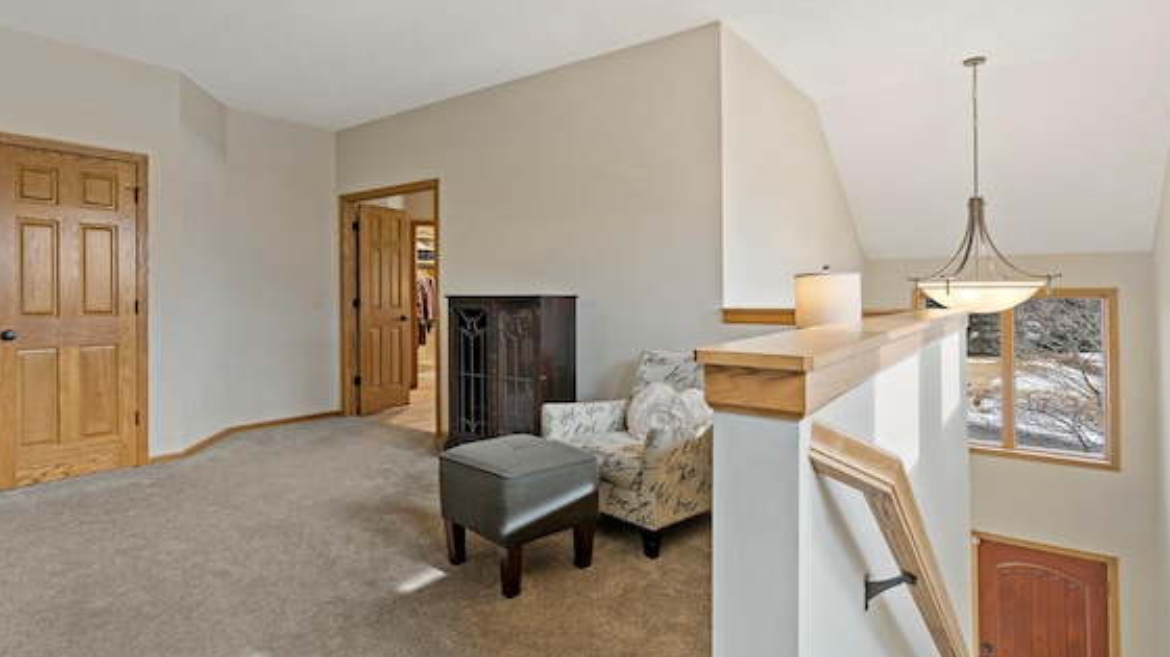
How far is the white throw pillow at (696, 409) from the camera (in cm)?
317.6
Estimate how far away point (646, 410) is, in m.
3.312
